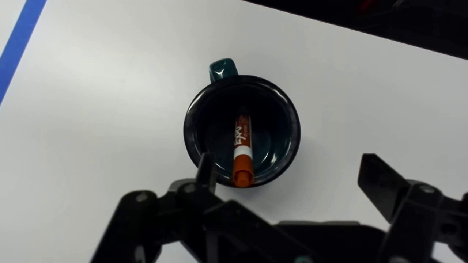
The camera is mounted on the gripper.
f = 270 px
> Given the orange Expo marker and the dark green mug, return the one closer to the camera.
orange Expo marker
